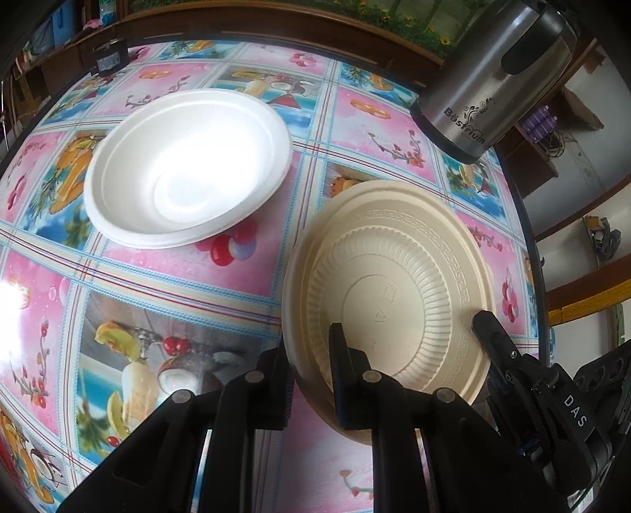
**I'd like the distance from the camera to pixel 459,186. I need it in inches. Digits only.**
9.7

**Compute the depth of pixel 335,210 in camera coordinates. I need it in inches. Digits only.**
4.5

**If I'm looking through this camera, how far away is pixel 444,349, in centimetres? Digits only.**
14.4

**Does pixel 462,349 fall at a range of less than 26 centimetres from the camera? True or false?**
true

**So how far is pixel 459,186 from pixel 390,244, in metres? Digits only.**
0.177

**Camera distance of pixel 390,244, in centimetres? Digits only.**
15.7

